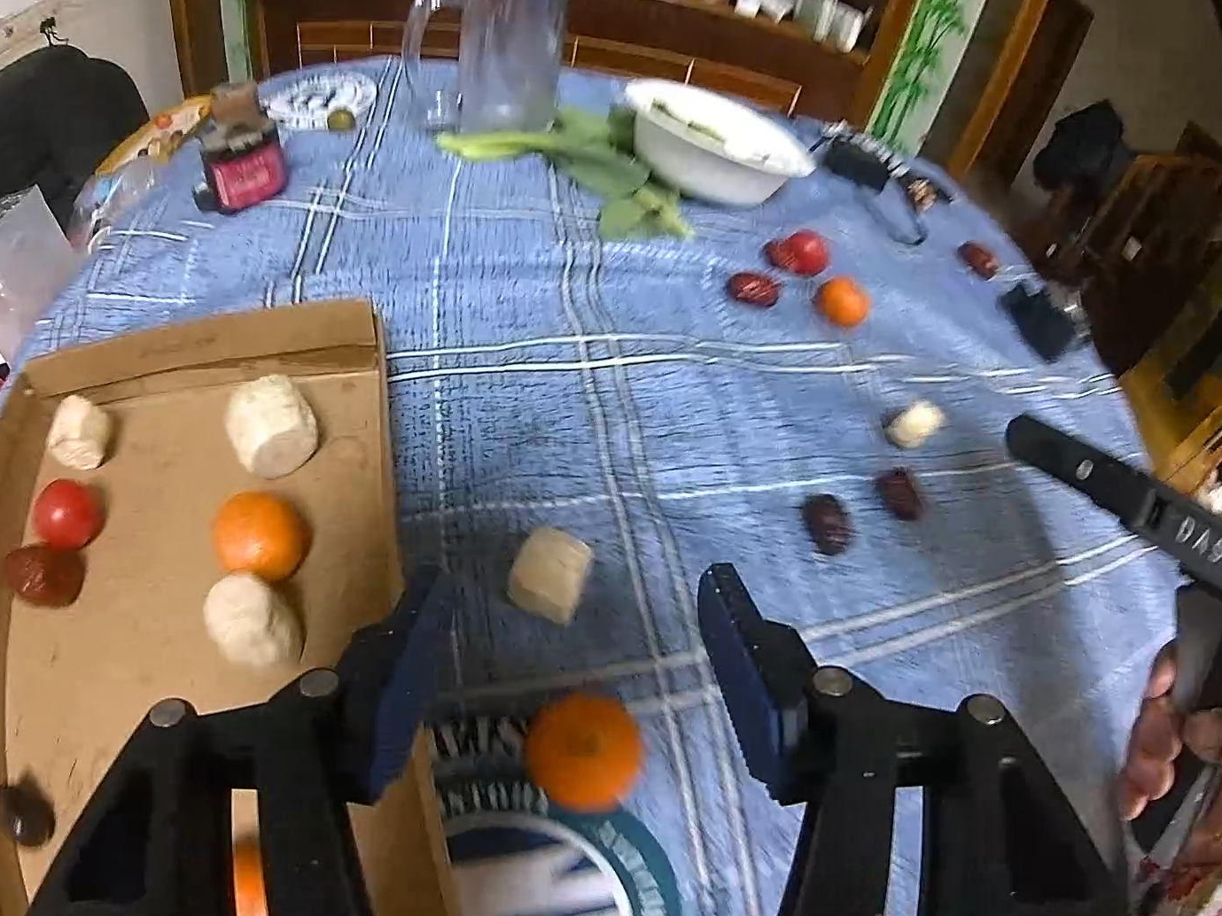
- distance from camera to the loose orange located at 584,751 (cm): 13
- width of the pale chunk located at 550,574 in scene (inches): 1
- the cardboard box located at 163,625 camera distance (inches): 6
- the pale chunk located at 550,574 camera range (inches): 7
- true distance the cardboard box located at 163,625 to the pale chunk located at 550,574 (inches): 6
